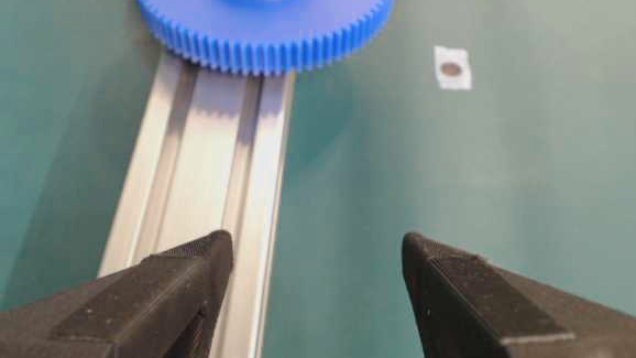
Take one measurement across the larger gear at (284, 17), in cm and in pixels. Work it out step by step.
Physical size ≈ 11.0 cm
Edge pixels: (144, 17), (388, 17)
Size in pixels = 388 - 144 = 244 px
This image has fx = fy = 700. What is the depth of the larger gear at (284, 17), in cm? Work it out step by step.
Distance from the camera = focal length * physical size / size in pixels = 700 * 11.0 / 244 = 31.6 cm
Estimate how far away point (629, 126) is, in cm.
35.0
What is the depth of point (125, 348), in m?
0.101
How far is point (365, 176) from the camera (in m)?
0.322
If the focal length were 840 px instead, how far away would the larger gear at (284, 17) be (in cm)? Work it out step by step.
Distance from the camera = focal length * physical size / size in pixels = 840 * 11.0 / 244 = 37.9 cm
